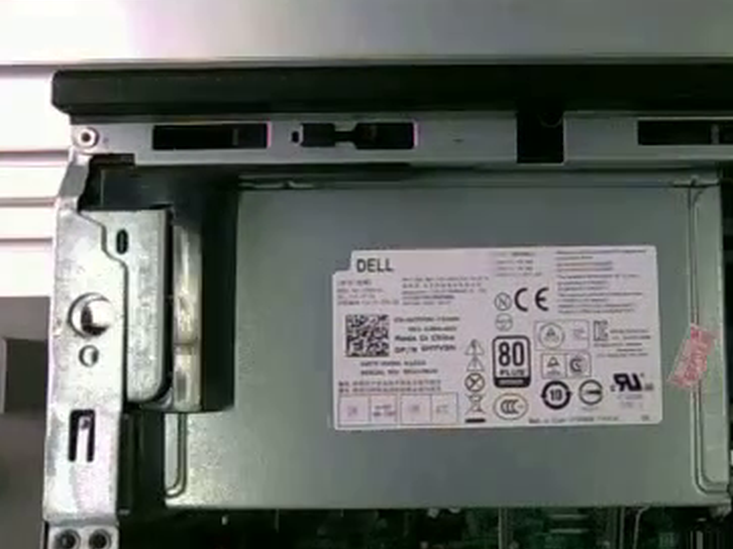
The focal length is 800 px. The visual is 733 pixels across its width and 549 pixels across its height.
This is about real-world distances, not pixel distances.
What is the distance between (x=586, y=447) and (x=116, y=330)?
110mm

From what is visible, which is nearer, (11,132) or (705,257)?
(705,257)

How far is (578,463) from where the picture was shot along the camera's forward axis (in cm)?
18.1

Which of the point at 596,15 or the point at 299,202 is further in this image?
the point at 596,15

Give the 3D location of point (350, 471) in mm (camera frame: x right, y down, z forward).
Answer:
(-4, 46, 188)

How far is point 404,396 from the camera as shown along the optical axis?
0.188 meters

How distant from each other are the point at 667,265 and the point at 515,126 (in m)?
0.049

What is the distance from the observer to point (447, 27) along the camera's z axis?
36.4 centimetres

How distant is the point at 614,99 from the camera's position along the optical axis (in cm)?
17.9

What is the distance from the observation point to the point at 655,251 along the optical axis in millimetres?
185

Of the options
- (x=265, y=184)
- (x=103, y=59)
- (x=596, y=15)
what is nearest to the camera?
(x=265, y=184)

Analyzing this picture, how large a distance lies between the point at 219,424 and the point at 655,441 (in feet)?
0.338

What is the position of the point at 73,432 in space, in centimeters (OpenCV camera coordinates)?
(-6.4, 3.5, 18.3)

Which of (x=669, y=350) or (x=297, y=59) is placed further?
(x=297, y=59)

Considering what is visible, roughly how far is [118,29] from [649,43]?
0.789ft

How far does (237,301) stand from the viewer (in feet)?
0.643

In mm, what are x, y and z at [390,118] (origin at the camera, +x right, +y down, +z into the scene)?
(6, -36, 187)

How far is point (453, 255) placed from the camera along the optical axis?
0.191 metres

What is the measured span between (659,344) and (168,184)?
120 mm

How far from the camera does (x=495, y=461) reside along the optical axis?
7.24 inches

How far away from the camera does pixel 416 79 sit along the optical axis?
184mm

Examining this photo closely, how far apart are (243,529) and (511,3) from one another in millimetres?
253

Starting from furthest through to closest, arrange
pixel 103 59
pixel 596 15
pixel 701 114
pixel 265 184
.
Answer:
pixel 103 59 > pixel 596 15 > pixel 265 184 > pixel 701 114
